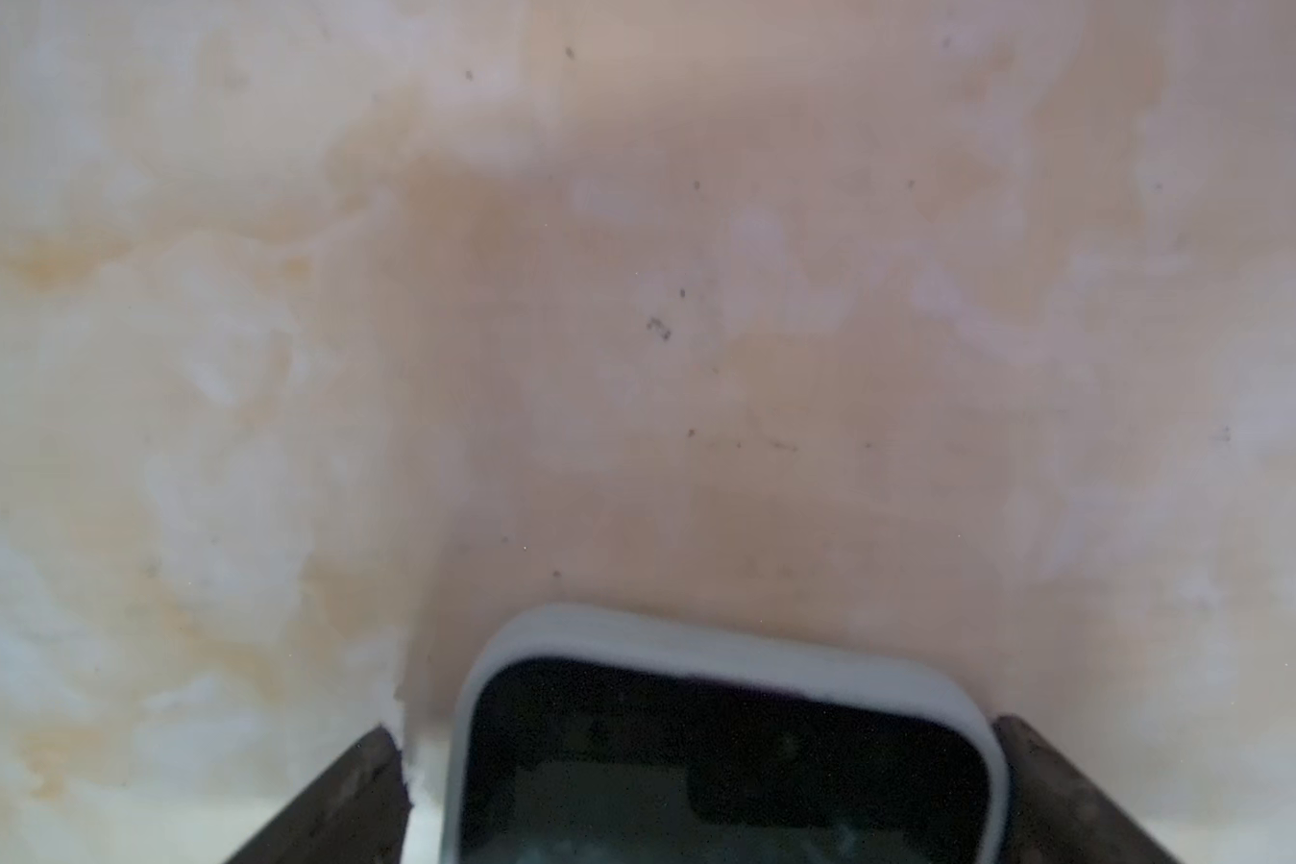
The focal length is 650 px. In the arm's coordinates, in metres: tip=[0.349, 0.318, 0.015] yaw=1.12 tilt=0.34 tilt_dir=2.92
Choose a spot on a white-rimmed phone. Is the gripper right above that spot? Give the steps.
White-rimmed phone: at (725, 807)
Where the gripper would land: (681, 757)
Error right in the image ≈ 0.006 m
Error up in the image ≈ -0.001 m
Image right, in the arm's axes = (cos(yaw), sin(yaw)) = (cos(1.12), sin(1.12)) = (0.436, 0.900)
Image up, in the arm's axes = (-sin(yaw), cos(yaw)) = (-0.900, 0.436)
Move = error right × image right + error up × image up = 0.006 × (0.436, 0.900) + (-0.001) × (-0.900, 0.436) = (0.004, 0.005) m
Target = tip + move = (0.349, 0.318) + (0.004, 0.005) = (0.353, 0.323) m
Distance to move = √(0.004² + 0.005²) = 0.006 m
Lined up (within 0.02 m)? 0.006 < 0.02, so yes
